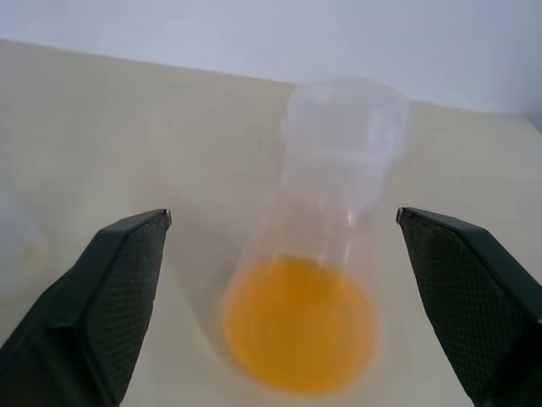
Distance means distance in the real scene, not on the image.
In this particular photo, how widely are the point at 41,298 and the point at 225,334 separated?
0.146 m

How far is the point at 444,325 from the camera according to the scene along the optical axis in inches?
3.08

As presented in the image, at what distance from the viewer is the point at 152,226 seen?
0.285 ft

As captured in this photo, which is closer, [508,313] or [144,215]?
[508,313]

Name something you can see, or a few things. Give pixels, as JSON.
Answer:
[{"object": "flask", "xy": [343, 153]}]

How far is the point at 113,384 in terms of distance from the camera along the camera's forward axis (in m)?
0.064

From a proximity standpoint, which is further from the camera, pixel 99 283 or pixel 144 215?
pixel 144 215

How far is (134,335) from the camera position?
0.073 meters

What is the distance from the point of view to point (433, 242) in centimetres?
8.1

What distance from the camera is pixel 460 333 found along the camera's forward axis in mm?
73

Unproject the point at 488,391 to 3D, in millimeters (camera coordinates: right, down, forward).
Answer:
(43, 36, 63)

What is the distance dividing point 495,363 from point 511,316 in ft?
0.035

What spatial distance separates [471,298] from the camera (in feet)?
0.227

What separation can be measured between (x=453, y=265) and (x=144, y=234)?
7.2 cm

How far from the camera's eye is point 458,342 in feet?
0.238

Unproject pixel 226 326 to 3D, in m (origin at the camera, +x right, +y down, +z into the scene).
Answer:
(-0.023, 0.072, 0.194)
